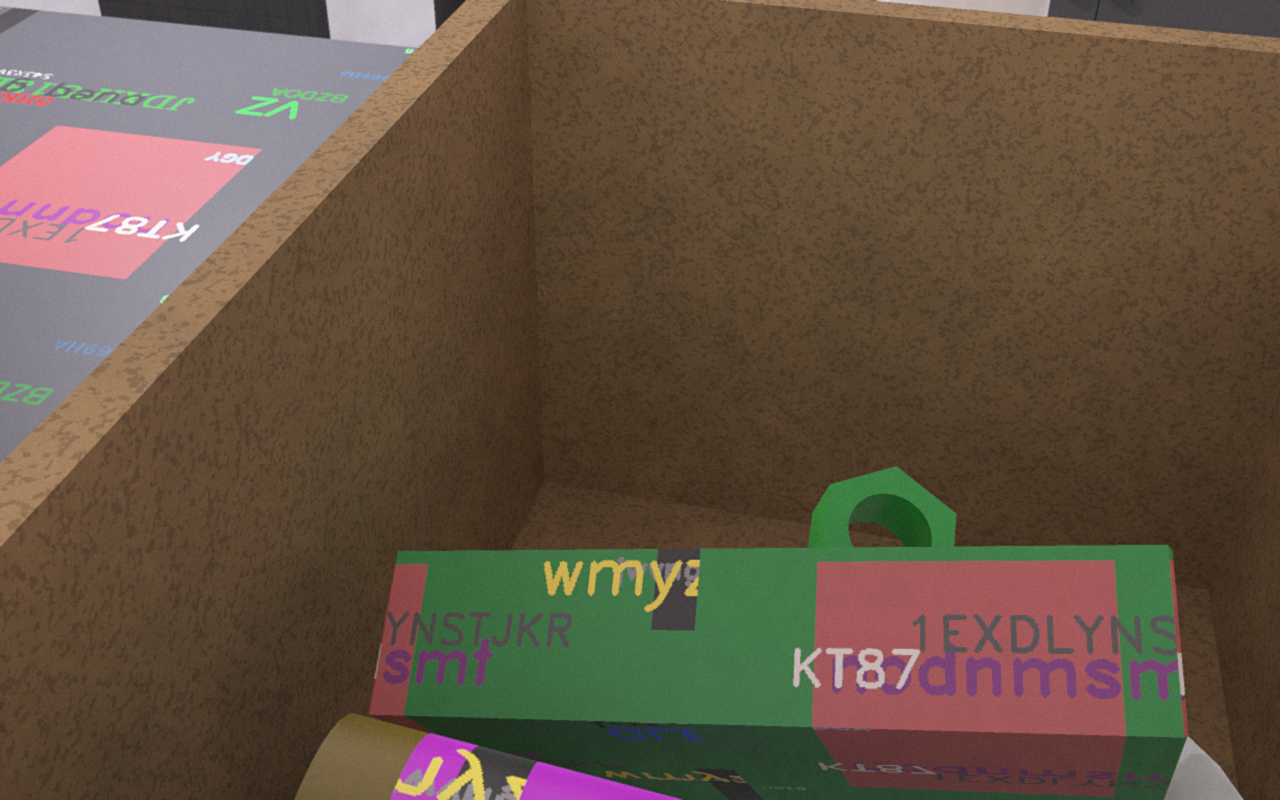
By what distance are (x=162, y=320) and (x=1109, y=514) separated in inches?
14.85

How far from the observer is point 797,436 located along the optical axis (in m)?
0.54

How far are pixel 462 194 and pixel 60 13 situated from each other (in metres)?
0.77

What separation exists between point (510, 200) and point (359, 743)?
0.903ft

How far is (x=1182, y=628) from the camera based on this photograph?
0.52m

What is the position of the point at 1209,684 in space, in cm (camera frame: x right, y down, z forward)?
(20.8, 10.4, 49.4)

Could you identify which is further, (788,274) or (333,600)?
(788,274)

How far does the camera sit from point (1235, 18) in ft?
5.90

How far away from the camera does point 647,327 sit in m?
0.53

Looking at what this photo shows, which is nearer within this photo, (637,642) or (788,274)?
(637,642)

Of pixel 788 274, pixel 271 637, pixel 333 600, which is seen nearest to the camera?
pixel 271 637

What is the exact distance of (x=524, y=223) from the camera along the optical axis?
0.50 m

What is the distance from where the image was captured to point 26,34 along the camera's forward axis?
1008mm

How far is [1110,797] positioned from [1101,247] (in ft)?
0.72

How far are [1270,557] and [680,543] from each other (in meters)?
0.22

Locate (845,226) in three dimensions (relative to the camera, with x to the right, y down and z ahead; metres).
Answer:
(0.073, -0.062, 0.482)

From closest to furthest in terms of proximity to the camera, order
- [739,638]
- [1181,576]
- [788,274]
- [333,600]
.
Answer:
[739,638] → [333,600] → [788,274] → [1181,576]

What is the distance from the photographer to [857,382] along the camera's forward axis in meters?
0.52

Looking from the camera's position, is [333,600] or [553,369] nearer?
[333,600]

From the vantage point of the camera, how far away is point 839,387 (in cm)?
52.1

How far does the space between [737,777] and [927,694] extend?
0.07 metres

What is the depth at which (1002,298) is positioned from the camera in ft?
1.59

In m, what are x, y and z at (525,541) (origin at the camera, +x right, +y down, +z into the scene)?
(-0.047, 0.058, 0.553)
